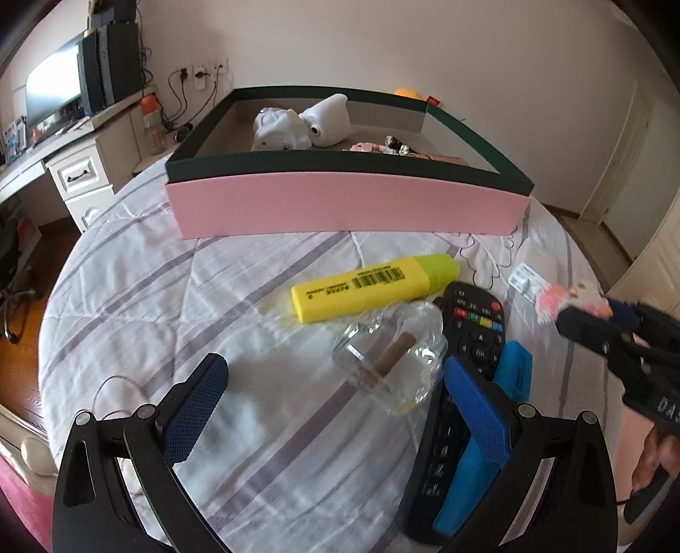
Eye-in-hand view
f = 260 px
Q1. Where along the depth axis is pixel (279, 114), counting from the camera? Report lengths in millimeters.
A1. Approximately 189 mm

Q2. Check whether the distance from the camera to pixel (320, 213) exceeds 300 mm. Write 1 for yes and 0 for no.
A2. 0

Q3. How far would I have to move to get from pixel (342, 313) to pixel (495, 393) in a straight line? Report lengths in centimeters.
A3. Approximately 8.0 cm

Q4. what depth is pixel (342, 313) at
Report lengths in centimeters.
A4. Approximately 12.9 cm

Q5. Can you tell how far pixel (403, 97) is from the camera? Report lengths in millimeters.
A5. Approximately 293 mm

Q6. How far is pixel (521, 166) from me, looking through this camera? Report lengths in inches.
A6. Approximately 56.3 in

